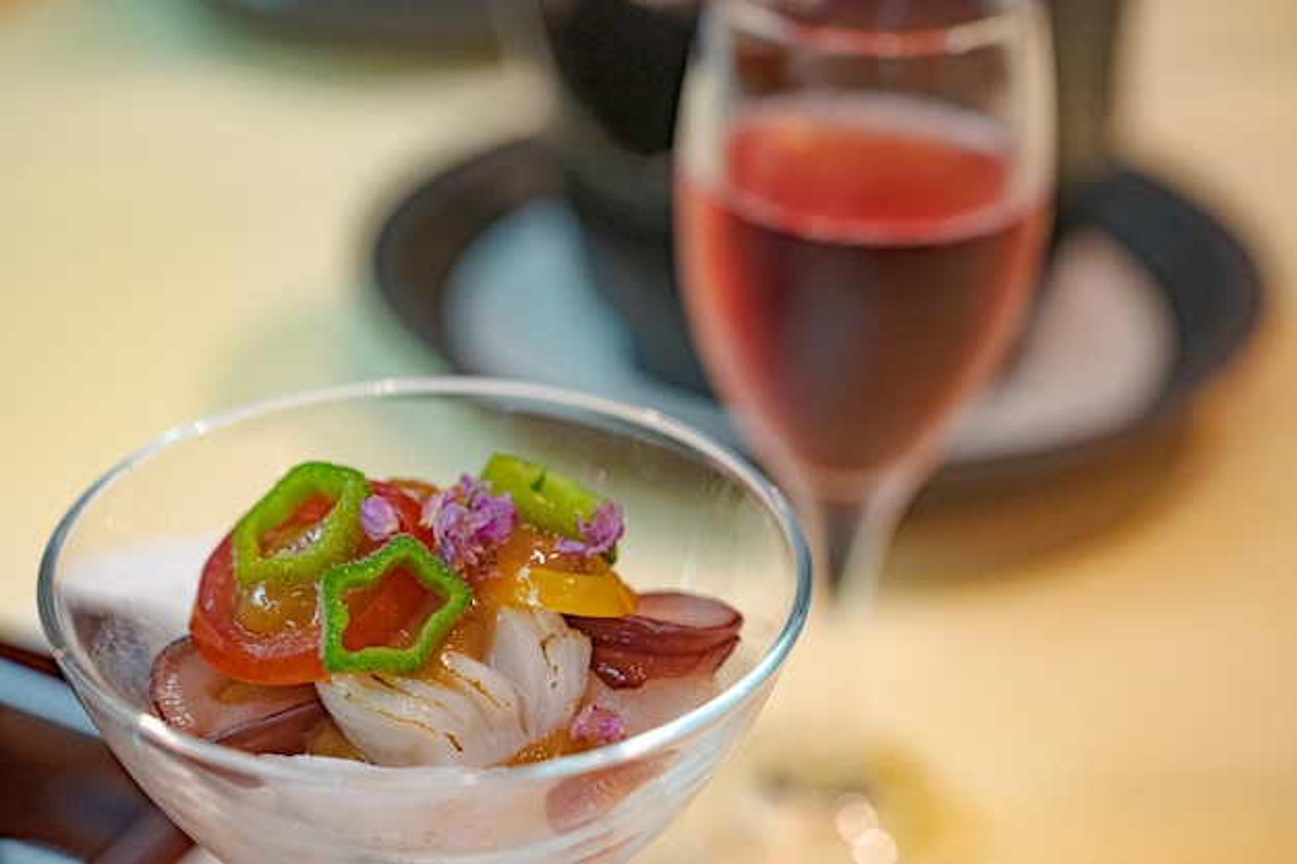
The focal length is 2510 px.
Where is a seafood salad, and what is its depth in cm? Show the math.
Position in the image: (431, 624)
Opposite edges: (158, 657), (738, 624)
Span in the image = sqrt((738 - 158)^2 + (657 - 624)^2) = 581 px
Actual span: about 7.7 cm
Depth = focal length * actual span / span in the image = 2510 * 7.7 / 581 = 33.3 cm
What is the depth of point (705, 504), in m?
0.377
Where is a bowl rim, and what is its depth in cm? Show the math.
Position in the image: (436, 773)
Opposite edges: (44, 624), (809, 562)
Span in the image = sqrt((809 - 44)^2 + (624 - 562)^2) = 768 px
Actual span: about 9.8 cm
Depth = focal length * actual span / span in the image = 2510 * 9.8 / 768 = 32.0 cm
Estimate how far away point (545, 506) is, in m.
0.351
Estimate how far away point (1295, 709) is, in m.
0.457
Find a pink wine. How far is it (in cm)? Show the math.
Position in the image: (856, 272)
Opposite edges: (790, 454), (914, 102)
Span in the image = sqrt((914 - 790)^2 + (454 - 102)^2) = 373 px
Actual span: about 6.7 cm
Depth = focal length * actual span / span in the image = 2510 * 6.7 / 373 = 45.1 cm
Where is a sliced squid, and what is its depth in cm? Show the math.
Position in the image: (469, 697)
Opposite edges: (344, 732), (589, 661)
Span in the image = sqrt((589 - 344)^2 + (732 - 661)^2) = 255 px
Actual span: about 3.3 cm
Depth = focal length * actual span / span in the image = 2510 * 3.3 / 255 = 32.5 cm
